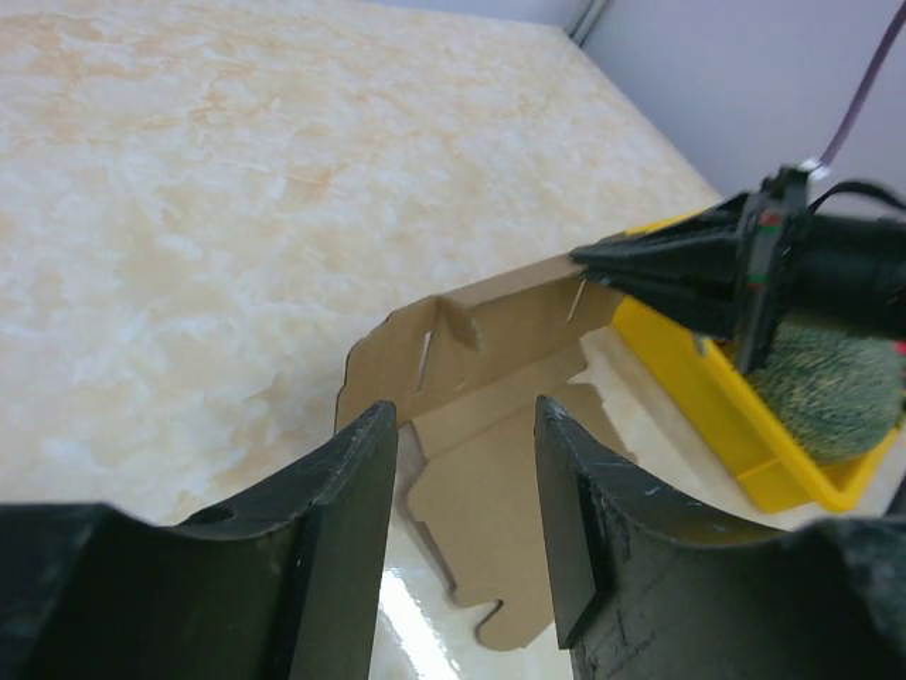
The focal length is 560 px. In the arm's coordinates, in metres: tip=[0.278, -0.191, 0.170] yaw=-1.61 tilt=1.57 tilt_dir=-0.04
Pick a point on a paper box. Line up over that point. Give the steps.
Paper box: at (442, 376)
Spot straight below the gripper: (332, 577)
Gap right in the picture ≈ 0.030 m
Gap up in the picture ≈ 0.090 m
Picture right, in the arm's axes = (cos(yaw), sin(yaw)) = (cos(-1.61), sin(-1.61)) = (-0.039, -0.999)
Picture up, in the arm's axes = (-sin(yaw), cos(yaw)) = (0.999, -0.039)
Move = gap right × picture right + gap up × picture up = 0.030 × (-0.039, -0.999) + 0.090 × (0.999, -0.039) = (0.089, -0.033) m
Target = tip + move = (0.278, -0.191) + (0.089, -0.033) = (0.367, -0.224) m
Length of the move = √(0.089² + (-0.033)²) = 0.095 m
Lined up before the move (within 0.02 m)? 0.095 ≥ 0.02, so no
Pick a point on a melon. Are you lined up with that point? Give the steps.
Melon: at (831, 386)
Spot straight below the gripper: (332, 577)
Gap right in the picture ≈ 0.286 m
Gap up in the picture ≈ 0.129 m
Picture right, in the arm's axes = (cos(yaw), sin(yaw)) = (cos(-1.61), sin(-1.61)) = (-0.039, -0.999)
Picture up, in the arm's axes = (-sin(yaw), cos(yaw)) = (0.999, -0.039)
Move = gap right × picture right + gap up × picture up = 0.286 × (-0.039, -0.999) + 0.129 × (0.999, -0.039) = (0.118, -0.291) m
Target = tip + move = (0.278, -0.191) + (0.118, -0.291) = (0.396, -0.482) m
Length of the move = √(0.118² + (-0.291)²) = 0.314 m
Lined up (within 0.02 m)? 0.314 ≥ 0.02, so no
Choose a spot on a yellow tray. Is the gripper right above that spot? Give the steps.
Yellow tray: at (772, 468)
Spot straight below the gripper: (332, 577)
Gap right in the picture ≈ 0.289 m
Gap up in the picture ≈ 0.101 m
Picture right, in the arm's axes = (cos(yaw), sin(yaw)) = (cos(-1.61), sin(-1.61)) = (-0.039, -0.999)
Picture up, in the arm's axes = (-sin(yaw), cos(yaw)) = (0.999, -0.039)
Move = gap right × picture right + gap up × picture up = 0.289 × (-0.039, -0.999) + 0.101 × (0.999, -0.039) = (0.090, -0.293) m
Target = tip + move = (0.278, -0.191) + (0.090, -0.293) = (0.368, -0.484) m
Length of the move = √(0.090² + (-0.293)²) = 0.307 m
Lined up (within 0.02 m)? 0.307 ≥ 0.02, so no
